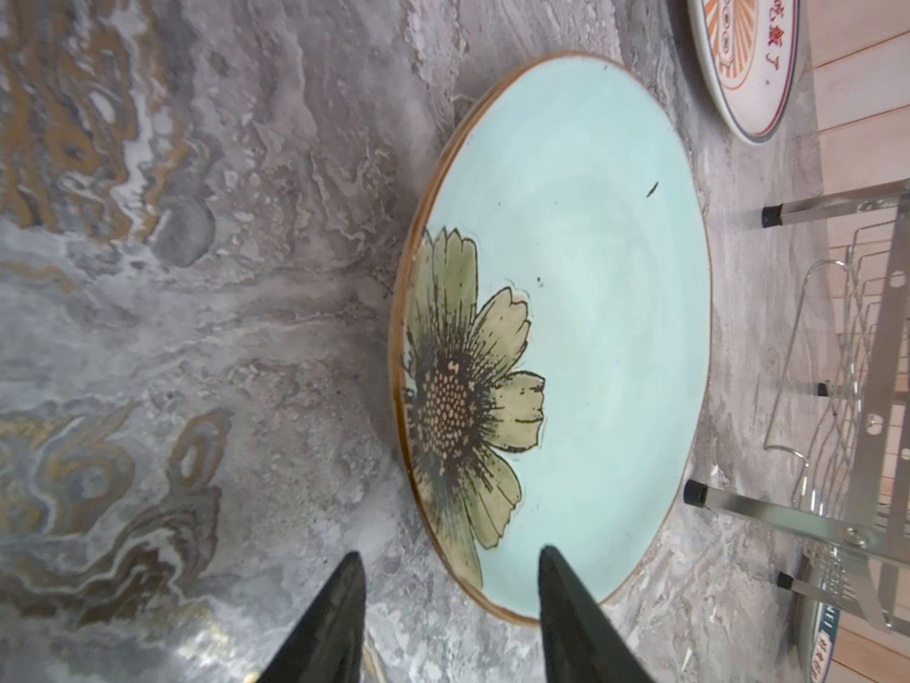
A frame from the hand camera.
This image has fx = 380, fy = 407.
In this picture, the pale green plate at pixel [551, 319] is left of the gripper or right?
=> Right
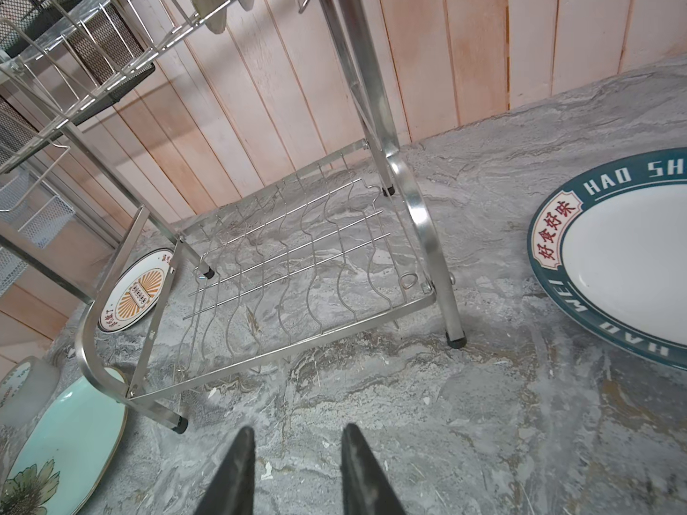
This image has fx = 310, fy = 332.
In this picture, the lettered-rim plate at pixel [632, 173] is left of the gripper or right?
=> Right
